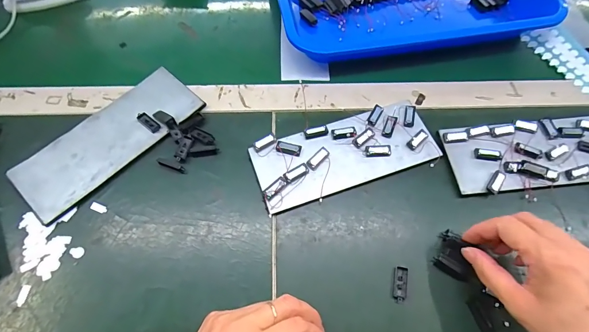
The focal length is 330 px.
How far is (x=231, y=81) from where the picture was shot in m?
0.42

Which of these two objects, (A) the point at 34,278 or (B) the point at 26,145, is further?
(B) the point at 26,145

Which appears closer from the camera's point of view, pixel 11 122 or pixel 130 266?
pixel 130 266

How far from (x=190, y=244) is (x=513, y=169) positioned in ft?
1.13

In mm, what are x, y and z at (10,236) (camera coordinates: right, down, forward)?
(-278, 69, 320)

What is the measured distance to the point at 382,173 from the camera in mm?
357

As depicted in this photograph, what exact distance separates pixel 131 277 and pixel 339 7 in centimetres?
42.5

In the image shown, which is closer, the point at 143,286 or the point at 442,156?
the point at 143,286

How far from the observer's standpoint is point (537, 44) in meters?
0.45

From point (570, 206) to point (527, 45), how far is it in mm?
239

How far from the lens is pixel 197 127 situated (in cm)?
37.3

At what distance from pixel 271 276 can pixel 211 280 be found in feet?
0.18

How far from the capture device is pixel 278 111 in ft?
1.29

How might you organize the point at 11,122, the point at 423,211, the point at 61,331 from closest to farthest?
the point at 61,331 < the point at 423,211 < the point at 11,122

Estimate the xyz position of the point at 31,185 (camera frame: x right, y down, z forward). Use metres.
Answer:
(-0.273, 0.020, 0.341)

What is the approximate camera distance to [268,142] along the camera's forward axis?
362mm

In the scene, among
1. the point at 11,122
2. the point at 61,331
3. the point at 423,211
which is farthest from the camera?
the point at 11,122

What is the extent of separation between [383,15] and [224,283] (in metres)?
0.41

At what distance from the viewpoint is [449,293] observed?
303mm

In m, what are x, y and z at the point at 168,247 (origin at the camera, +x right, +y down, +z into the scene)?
(-0.122, 0.079, 0.317)

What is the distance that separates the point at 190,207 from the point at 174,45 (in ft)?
0.80

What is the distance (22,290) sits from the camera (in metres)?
0.29

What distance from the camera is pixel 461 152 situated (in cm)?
36.4
